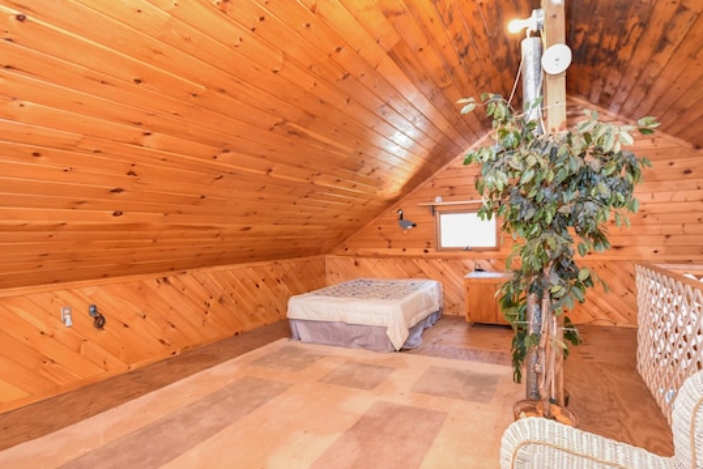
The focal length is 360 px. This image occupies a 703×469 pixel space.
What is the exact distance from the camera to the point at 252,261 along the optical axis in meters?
4.90

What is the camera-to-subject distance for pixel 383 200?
511cm

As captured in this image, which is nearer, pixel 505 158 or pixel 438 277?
pixel 505 158

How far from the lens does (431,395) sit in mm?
2699

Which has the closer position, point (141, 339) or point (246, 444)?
point (246, 444)

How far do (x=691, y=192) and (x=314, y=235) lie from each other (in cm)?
458

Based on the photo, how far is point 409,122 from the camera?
3331 millimetres

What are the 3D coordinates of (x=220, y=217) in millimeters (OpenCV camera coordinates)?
(-1180, -155, 3336)

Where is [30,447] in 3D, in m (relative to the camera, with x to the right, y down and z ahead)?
(-1.94, 1.29, 2.30)

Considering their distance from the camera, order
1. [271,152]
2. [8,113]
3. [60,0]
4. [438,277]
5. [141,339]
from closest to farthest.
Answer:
[60,0] < [8,113] < [271,152] < [141,339] < [438,277]

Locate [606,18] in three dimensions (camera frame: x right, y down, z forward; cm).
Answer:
(172, -145, 234)

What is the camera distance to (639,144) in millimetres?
4095

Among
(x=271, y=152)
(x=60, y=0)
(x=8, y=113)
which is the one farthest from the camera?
(x=271, y=152)

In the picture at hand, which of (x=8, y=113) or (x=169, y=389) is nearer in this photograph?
(x=8, y=113)

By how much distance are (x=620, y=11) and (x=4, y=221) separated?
3.89m

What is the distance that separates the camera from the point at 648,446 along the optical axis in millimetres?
1939

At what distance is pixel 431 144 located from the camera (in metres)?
4.09

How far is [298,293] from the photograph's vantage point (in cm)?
566

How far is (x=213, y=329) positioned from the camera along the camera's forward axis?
4345mm

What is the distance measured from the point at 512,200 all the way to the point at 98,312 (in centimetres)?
355

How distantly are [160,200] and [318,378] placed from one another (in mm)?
1879

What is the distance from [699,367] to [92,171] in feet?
11.7

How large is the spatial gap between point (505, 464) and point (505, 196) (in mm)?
1344
